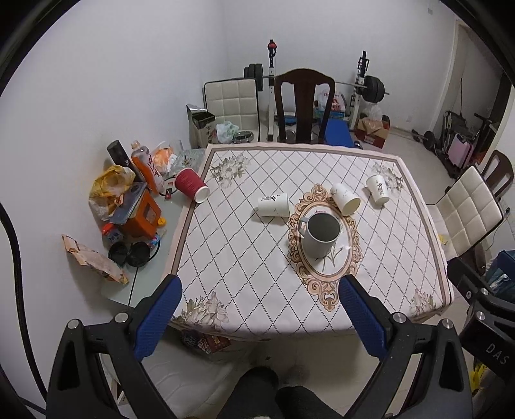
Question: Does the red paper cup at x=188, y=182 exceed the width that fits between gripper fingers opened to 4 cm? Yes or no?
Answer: yes

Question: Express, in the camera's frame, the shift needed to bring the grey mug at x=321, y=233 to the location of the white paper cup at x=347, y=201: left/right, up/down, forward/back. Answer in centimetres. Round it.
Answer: right by 10, up by 8, forward by 6

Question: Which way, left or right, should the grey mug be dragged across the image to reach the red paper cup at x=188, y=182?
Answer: left

